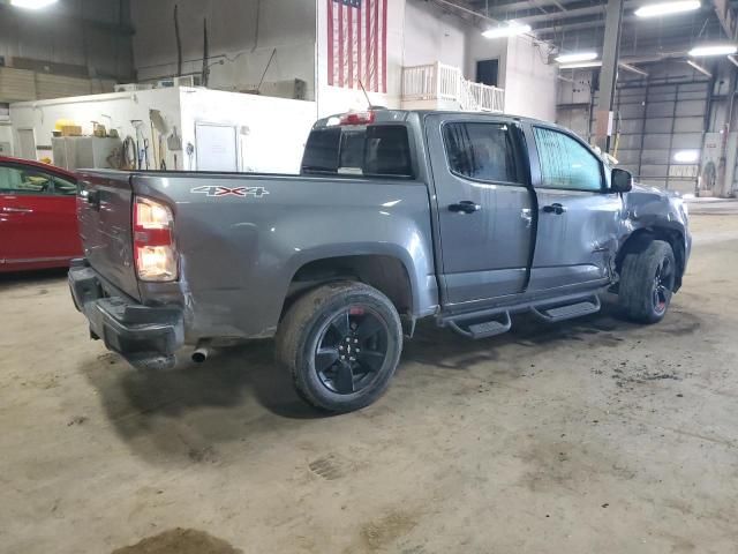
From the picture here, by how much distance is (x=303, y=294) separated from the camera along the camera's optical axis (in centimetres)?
323

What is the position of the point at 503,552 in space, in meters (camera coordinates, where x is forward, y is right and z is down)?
(2.16, 0.52, 1.06)

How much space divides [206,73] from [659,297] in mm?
18278

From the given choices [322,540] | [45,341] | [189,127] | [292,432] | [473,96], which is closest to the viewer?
[322,540]

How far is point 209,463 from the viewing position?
2791 millimetres

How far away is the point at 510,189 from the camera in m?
3.88

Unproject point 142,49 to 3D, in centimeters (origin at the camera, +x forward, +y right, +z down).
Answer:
(2250, -905, -909)

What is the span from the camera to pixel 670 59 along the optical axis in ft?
80.6

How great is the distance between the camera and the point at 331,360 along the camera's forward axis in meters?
3.21

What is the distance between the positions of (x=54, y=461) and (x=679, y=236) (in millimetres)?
5330

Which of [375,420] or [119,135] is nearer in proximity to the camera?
[375,420]

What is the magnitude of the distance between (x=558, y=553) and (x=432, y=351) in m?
2.39

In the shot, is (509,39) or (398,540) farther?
(509,39)

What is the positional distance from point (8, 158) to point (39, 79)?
52.1 feet

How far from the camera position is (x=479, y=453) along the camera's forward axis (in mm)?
2910

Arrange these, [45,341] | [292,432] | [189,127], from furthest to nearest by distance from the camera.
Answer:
[189,127] → [45,341] → [292,432]

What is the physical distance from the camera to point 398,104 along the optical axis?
1886 cm

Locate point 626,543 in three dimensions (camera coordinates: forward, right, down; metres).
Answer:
(2.21, 1.01, 1.04)

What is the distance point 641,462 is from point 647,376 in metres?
1.32

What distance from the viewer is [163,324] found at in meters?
2.71

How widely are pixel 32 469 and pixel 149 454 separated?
53 cm

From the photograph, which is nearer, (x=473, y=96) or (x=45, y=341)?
(x=45, y=341)

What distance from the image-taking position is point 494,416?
3338mm
